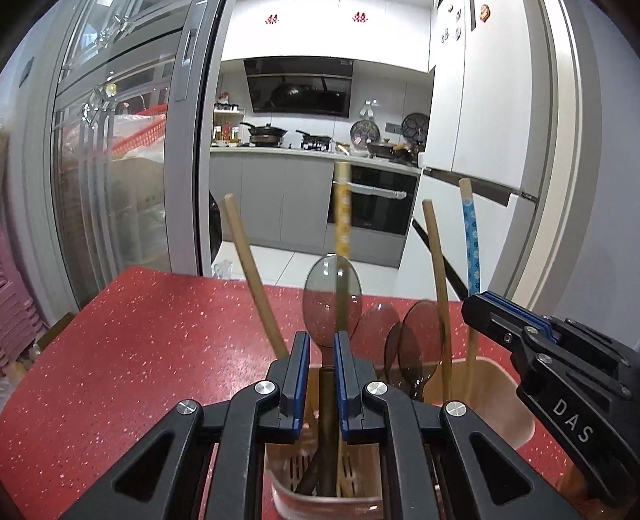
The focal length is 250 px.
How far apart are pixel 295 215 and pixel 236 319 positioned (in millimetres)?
1580

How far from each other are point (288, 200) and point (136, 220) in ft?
4.495

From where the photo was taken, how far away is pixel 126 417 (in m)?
0.171

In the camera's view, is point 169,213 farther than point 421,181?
No

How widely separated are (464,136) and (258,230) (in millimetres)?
1626

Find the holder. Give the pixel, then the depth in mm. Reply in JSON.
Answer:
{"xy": [485, 387], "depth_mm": 138}

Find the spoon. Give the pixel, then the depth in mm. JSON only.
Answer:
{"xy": [331, 307], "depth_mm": 130}

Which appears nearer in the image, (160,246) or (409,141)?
(160,246)

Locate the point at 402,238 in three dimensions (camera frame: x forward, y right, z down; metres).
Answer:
(1.841, 0.620, -0.166)

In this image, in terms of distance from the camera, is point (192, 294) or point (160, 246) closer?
point (192, 294)

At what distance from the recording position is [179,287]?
0.417 metres

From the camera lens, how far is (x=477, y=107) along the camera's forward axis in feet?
1.832

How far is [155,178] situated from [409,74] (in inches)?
81.45

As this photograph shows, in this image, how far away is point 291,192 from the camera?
5.962ft

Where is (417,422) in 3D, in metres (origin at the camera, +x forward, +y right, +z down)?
(0.058, 0.028, 0.046)

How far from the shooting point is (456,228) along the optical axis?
707 mm

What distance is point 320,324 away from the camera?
128 millimetres

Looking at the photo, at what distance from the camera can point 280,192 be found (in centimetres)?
182.5

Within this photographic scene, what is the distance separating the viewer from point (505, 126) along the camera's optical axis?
426mm
